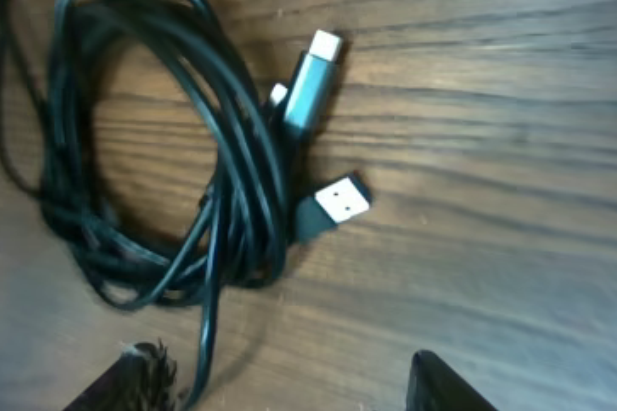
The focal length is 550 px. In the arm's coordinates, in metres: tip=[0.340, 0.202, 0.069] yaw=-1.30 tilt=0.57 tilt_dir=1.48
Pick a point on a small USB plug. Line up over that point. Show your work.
Small USB plug: at (339, 201)
Spot straight below the gripper: (432, 243)
Offset right in the picture ~ -0.027 m
Offset up in the picture ~ 0.010 m
Picture right, in the arm's axes = (cos(yaw), sin(yaw)) = (cos(-1.30), sin(-1.30)) = (0.267, -0.964)
Picture up, in the arm's axes = (-sin(yaw), cos(yaw)) = (0.964, 0.267)
Move = offset right * picture right + offset up * picture up = -0.027 * (0.267, -0.964) + 0.010 * (0.964, 0.267) = (0.002, 0.029) m
Target = tip + move = (0.340, 0.202) + (0.002, 0.029) = (0.342, 0.231) m
Distance to move = sqrt(0.002**2 + 0.029**2) = 0.029 m
Lined up to begin with (within 0.02 m)? 0.029 >= 0.02, so no
